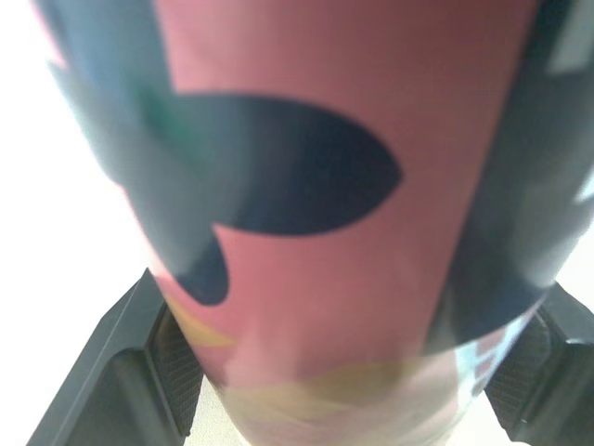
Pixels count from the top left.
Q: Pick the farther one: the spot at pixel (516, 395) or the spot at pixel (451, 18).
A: spot at pixel (516, 395)
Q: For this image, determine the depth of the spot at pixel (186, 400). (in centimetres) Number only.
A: 6.8
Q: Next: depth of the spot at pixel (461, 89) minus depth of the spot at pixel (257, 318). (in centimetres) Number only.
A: -2.2
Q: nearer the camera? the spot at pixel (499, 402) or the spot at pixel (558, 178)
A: spot at pixel (558, 178)
